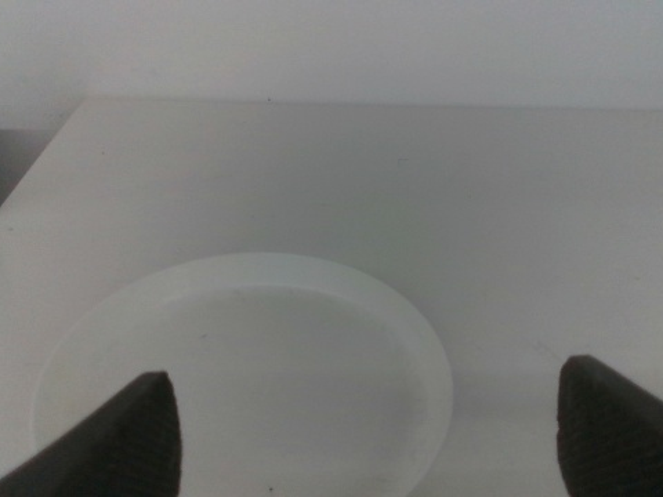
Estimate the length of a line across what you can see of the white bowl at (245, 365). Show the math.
True size ≈ 19.8 cm
Opposite edges: (43, 374), (450, 374)
Size in the image = 450 - 43 = 407 px
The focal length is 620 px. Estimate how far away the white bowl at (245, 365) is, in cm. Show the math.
Depth = focal length · true size / size in the image = 620 · 19.8 / 407 = 30.2 cm
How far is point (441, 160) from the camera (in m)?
0.544
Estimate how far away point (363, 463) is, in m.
0.279
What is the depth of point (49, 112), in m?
0.627
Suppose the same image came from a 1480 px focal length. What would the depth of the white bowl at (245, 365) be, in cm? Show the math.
Depth = focal length · true size / size in the image = 1480 · 19.8 / 407 = 72.0 cm
